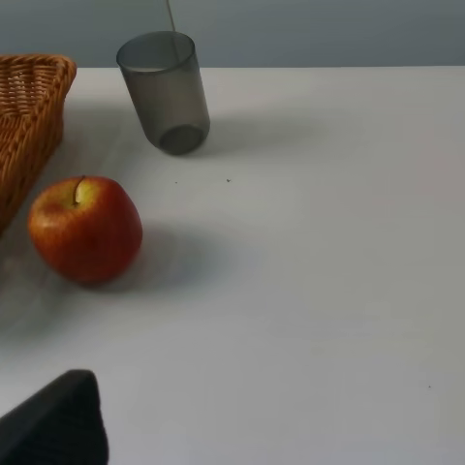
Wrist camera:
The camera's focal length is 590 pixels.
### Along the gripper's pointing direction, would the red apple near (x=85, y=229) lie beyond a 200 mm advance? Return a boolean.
true

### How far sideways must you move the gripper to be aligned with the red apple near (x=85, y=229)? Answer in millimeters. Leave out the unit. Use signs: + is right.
-155

